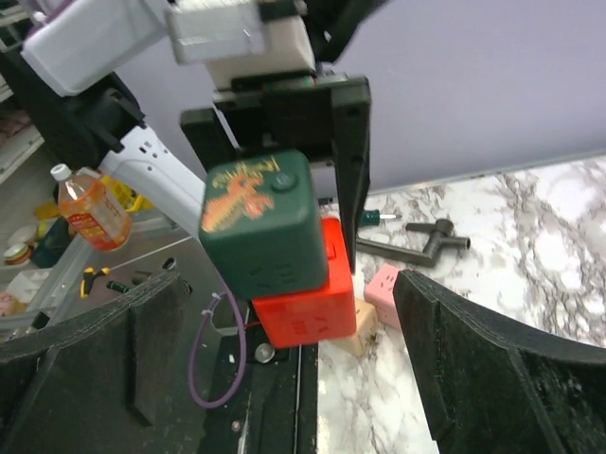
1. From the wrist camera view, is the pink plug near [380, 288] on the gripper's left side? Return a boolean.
false
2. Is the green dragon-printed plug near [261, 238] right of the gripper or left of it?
To center on the green dragon-printed plug near [261, 238], the arm must translate left.
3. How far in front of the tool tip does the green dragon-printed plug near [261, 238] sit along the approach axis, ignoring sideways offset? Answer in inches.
The along-axis distance from the fingertips to the green dragon-printed plug near [261, 238] works out to 1.0 inches.
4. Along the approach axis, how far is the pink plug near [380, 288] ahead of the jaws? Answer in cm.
The axial distance from the jaws to the pink plug near [380, 288] is 17.7 centimeters.
